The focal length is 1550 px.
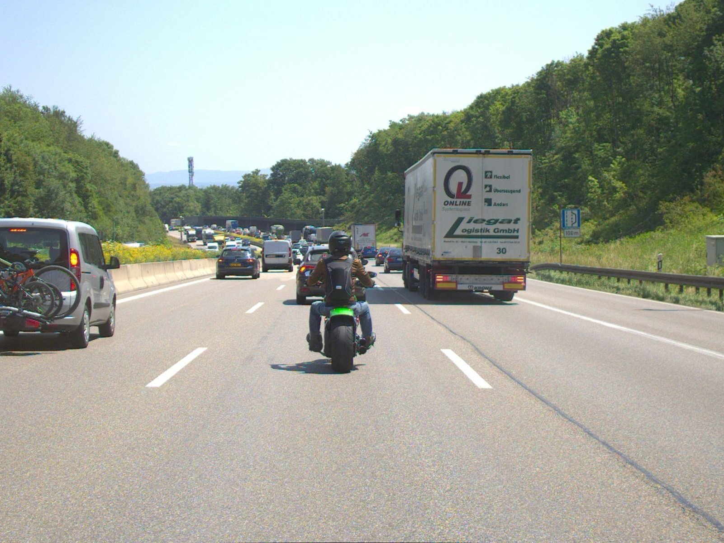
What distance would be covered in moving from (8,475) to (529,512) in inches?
135

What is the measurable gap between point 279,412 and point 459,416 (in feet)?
5.23

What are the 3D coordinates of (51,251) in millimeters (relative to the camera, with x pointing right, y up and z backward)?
(-4141, 265, -20656)

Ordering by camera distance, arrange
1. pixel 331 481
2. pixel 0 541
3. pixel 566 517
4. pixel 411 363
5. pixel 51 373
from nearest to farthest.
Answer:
pixel 0 541 < pixel 566 517 < pixel 331 481 < pixel 51 373 < pixel 411 363

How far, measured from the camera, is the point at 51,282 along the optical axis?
20.7 metres

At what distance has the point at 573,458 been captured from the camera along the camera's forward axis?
1098 centimetres

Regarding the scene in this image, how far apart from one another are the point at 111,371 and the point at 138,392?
2.70 metres

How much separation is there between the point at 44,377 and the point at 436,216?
27551 millimetres

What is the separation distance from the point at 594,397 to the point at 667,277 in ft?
108

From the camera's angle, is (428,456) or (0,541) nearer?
(0,541)

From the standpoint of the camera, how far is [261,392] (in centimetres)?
1559

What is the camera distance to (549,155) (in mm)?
39187

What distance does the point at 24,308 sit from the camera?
20.6 meters

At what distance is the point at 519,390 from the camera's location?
16131 millimetres

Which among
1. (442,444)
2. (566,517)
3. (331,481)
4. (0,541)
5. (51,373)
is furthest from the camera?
(51,373)

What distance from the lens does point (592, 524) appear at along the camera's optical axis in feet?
27.9

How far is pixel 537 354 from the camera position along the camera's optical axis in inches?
845

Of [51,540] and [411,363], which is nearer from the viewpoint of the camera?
[51,540]

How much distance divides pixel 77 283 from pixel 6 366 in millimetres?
2350

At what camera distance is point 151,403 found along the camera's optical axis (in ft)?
47.9

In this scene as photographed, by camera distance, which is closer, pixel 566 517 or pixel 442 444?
pixel 566 517

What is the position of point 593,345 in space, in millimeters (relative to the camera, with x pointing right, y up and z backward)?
(3508, -1120, -23597)

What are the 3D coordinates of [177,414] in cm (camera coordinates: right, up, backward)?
(-163, -126, -1370)
